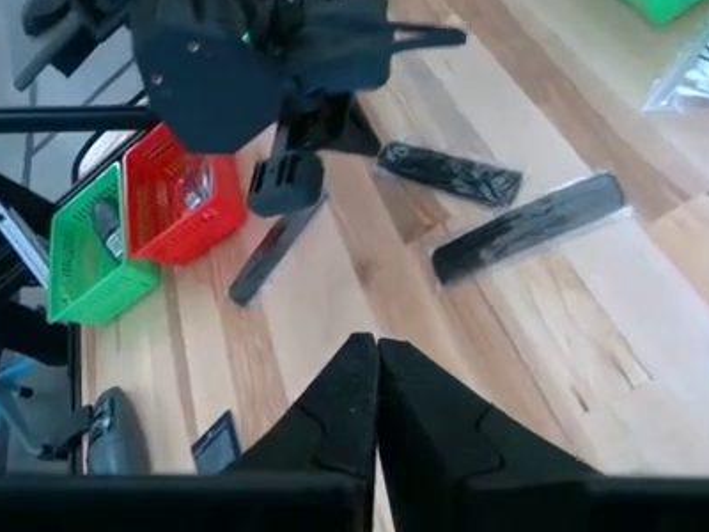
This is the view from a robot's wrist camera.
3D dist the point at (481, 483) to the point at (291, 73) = 13 inches
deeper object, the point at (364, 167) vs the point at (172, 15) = The point at (364, 167)
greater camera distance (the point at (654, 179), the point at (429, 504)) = The point at (654, 179)
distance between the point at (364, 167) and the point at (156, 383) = 11 inches
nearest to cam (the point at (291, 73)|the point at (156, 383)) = The point at (291, 73)
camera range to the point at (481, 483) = 2 inches
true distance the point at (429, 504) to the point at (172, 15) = 10 inches
